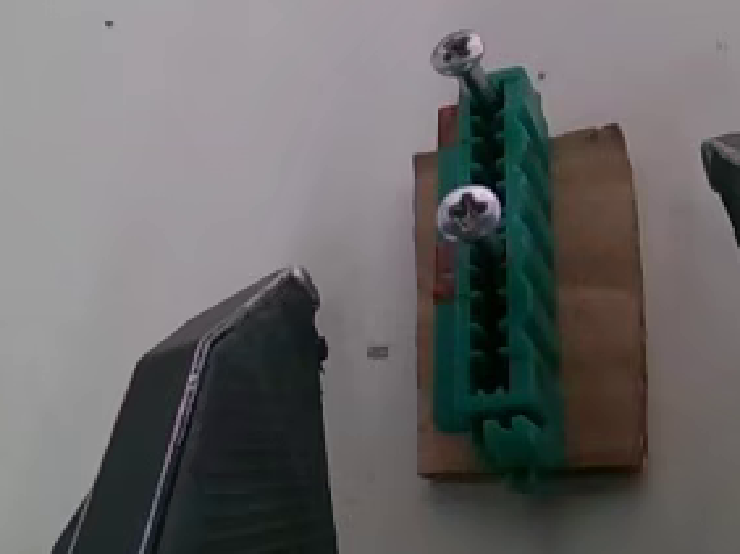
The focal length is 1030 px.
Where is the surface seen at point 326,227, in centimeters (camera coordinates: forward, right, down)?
(13.1, -0.5, -0.6)

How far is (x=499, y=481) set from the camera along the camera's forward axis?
0.105m

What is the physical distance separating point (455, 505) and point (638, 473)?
0.75 inches

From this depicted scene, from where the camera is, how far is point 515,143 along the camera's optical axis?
10.4cm

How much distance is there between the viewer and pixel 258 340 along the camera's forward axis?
10.0cm

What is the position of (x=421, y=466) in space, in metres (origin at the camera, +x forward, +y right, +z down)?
(0.109, 0.005, 0.020)

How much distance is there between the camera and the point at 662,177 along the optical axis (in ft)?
0.393

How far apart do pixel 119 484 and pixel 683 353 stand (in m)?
0.064

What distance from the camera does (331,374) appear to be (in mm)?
119

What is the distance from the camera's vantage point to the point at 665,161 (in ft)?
0.395

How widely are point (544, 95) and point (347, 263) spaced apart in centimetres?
3.3

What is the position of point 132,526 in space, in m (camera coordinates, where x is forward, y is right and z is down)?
(0.069, -0.016, 0.016)

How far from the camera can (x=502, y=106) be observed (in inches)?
4.22

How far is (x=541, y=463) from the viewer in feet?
0.306

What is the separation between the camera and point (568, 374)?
10.1 centimetres

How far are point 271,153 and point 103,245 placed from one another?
26mm
